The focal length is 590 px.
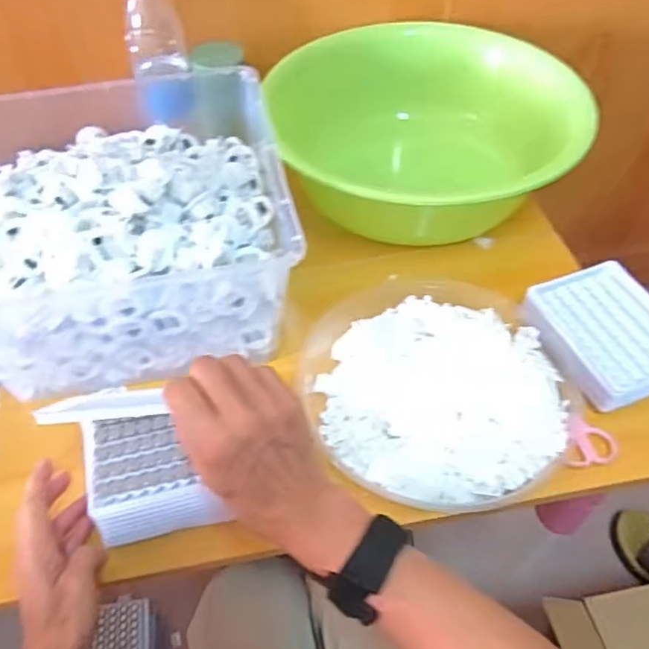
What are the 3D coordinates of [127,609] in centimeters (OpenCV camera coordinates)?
(-28.2, 40.7, 78.9)

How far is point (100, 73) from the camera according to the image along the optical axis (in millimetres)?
1196

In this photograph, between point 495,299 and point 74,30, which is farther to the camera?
point 74,30

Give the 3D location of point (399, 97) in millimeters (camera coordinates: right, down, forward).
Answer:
(87, -264, 736)

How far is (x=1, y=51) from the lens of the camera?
104.8 centimetres

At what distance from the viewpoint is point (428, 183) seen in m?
0.78

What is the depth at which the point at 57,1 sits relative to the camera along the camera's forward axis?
1124 mm

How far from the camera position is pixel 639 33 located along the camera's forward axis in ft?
3.01

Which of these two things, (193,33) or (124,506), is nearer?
(124,506)

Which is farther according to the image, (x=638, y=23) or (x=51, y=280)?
(x=638, y=23)

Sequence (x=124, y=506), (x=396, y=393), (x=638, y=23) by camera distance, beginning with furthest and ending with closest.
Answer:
(x=638, y=23)
(x=396, y=393)
(x=124, y=506)

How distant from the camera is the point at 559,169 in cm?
63.2

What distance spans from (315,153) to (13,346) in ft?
1.45

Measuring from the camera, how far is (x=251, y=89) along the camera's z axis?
0.62 m

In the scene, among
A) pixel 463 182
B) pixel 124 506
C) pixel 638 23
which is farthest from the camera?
pixel 638 23

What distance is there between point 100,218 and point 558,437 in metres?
0.41

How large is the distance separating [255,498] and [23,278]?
0.28 m

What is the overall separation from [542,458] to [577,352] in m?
0.12

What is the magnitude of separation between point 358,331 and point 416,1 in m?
0.45

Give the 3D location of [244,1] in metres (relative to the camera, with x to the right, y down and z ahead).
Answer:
(-0.099, -0.384, 0.753)

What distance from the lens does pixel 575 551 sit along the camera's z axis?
0.99 m

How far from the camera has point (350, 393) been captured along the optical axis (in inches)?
20.85

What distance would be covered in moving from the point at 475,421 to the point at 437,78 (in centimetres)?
43.2
